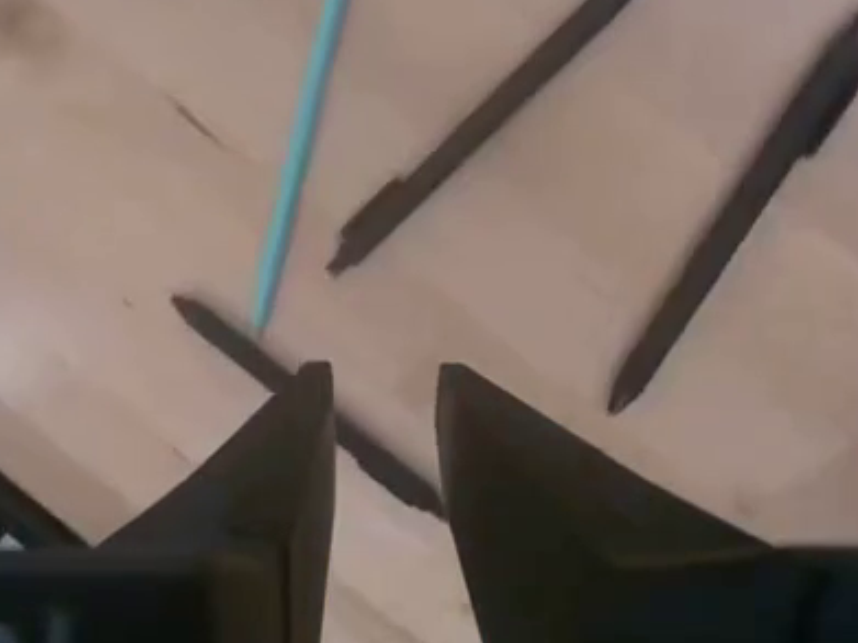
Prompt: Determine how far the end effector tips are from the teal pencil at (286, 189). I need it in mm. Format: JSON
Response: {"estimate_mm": 173}

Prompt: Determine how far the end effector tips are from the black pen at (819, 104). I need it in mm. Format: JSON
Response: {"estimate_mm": 175}

